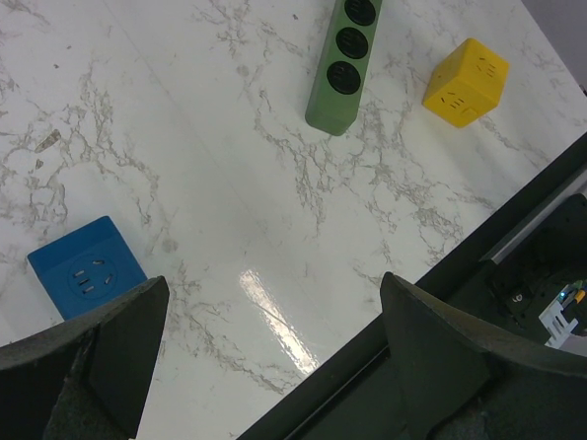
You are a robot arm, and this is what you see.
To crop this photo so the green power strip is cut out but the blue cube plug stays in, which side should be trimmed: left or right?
Right

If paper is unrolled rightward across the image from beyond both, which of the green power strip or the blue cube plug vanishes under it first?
The blue cube plug

